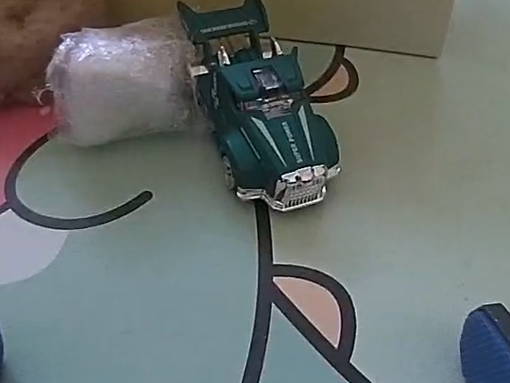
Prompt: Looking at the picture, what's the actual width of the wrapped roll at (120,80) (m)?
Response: ~0.046 m

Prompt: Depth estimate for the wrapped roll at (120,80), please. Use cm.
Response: ~17.1 cm

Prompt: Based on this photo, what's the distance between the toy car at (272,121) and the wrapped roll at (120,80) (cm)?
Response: ~5.0 cm

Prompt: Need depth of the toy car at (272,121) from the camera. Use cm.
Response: ~16.2 cm

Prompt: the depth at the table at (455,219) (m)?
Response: ~0.161 m

